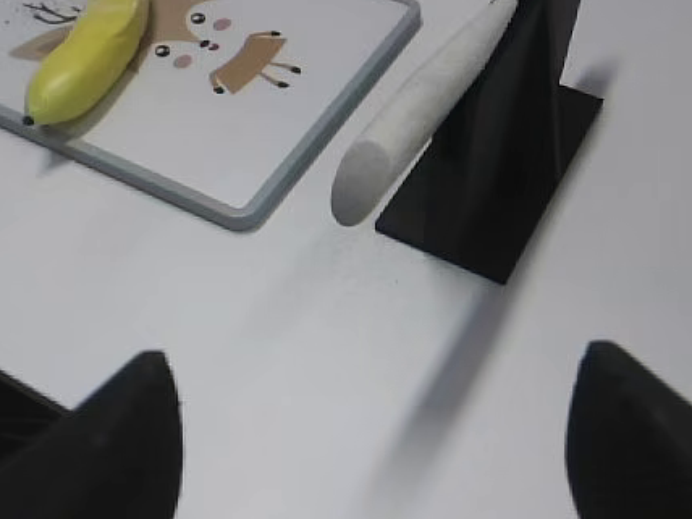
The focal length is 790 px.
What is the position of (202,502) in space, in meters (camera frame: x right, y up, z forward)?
(-0.061, -0.104, 0.348)

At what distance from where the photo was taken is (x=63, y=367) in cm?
38.7

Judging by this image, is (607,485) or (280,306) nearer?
(607,485)

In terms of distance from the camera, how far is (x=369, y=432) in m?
0.364

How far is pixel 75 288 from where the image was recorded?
413 mm

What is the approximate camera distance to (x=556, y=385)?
0.374 meters

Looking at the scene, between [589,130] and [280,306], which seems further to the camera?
[589,130]

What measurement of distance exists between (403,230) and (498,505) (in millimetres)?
151

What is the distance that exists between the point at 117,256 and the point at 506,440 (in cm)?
22.0

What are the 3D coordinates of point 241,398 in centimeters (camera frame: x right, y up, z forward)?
(-4.8, -6.5, 37.5)

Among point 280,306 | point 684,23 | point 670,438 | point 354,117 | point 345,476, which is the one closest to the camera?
point 670,438

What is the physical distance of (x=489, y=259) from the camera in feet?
1.356

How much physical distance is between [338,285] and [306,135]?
0.103 metres

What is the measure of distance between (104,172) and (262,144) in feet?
0.294

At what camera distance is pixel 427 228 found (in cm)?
40.3

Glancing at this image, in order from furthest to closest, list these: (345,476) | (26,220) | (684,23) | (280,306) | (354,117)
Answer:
(684,23) > (354,117) > (26,220) > (280,306) > (345,476)

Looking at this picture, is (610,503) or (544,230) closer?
(610,503)

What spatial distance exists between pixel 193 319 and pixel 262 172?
0.097m

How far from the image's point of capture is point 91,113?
0.479 meters

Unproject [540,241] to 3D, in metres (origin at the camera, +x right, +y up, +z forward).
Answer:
(0.105, 0.010, 0.423)

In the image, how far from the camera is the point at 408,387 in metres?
0.376

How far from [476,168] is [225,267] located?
14.1 cm

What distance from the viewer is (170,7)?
536 millimetres
